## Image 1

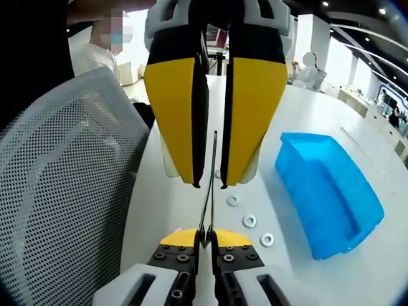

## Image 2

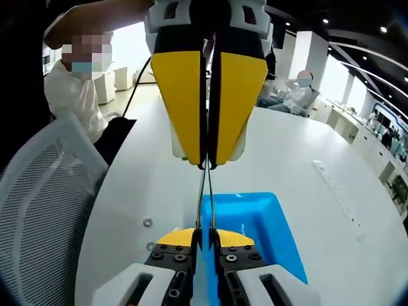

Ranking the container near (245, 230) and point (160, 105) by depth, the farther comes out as point (160, 105).
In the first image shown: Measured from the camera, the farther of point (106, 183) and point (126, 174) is point (126, 174).
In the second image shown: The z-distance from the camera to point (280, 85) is 113.8 inches.
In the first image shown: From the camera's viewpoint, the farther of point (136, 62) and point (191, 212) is point (136, 62).
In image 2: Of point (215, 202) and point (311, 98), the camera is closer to point (215, 202).
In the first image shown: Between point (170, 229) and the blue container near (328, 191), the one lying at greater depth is the blue container near (328, 191).
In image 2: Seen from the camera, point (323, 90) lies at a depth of 116.2 inches.
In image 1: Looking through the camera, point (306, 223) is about 5.0 inches away.
